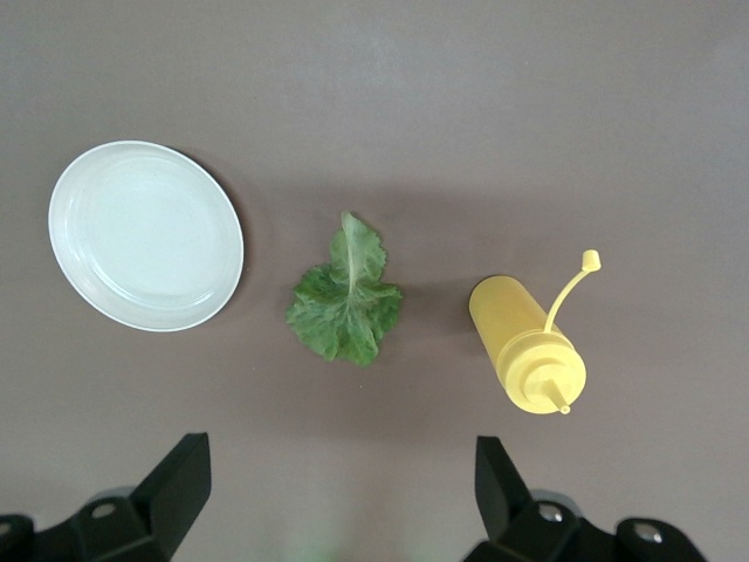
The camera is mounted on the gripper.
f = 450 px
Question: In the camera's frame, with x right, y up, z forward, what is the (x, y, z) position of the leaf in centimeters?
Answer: [-3.7, -3.2, 48.4]

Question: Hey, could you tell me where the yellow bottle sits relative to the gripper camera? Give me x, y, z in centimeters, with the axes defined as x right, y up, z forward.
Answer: [11.9, -6.2, 33.1]

